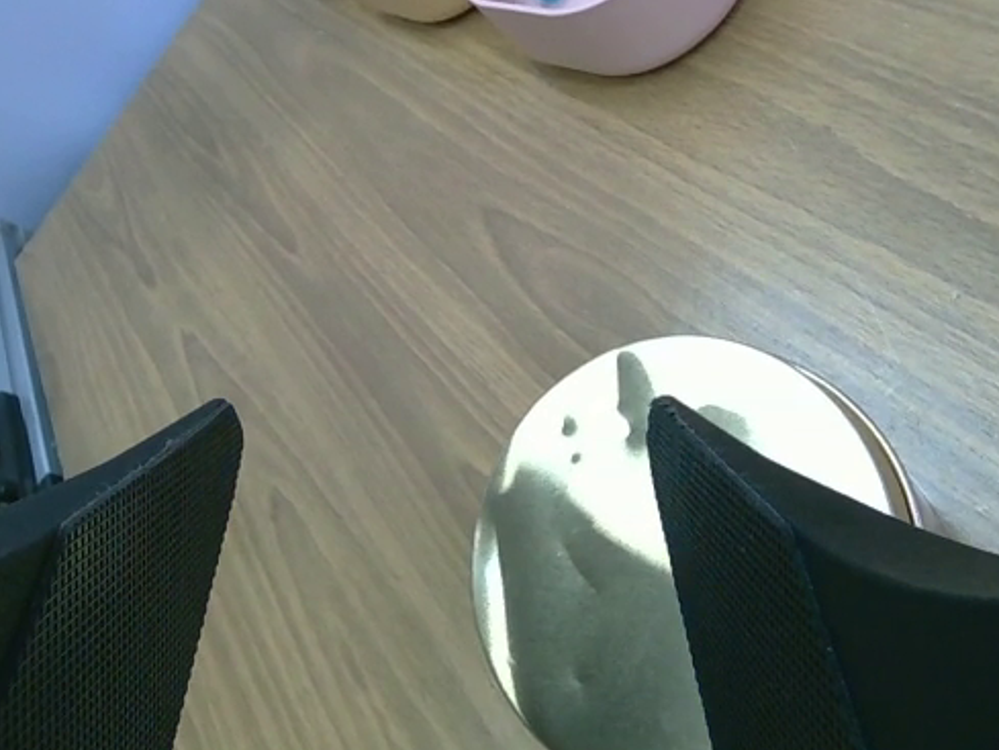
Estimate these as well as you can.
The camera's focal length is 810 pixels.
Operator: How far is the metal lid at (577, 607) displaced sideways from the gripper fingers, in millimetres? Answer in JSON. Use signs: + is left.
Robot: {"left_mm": -26}
